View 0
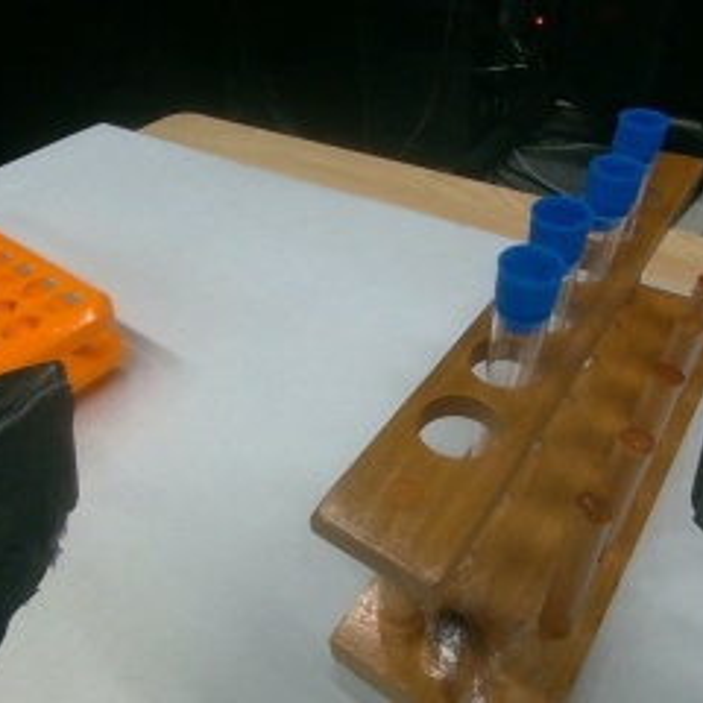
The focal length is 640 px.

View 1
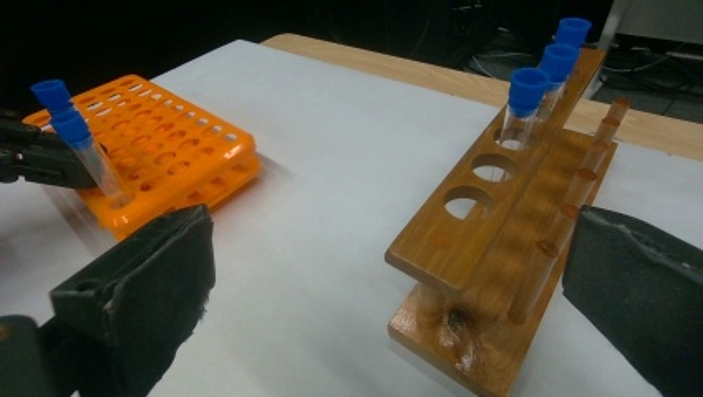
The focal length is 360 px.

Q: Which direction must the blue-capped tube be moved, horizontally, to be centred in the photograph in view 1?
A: Right.
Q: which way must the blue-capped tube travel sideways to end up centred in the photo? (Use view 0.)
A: Left.
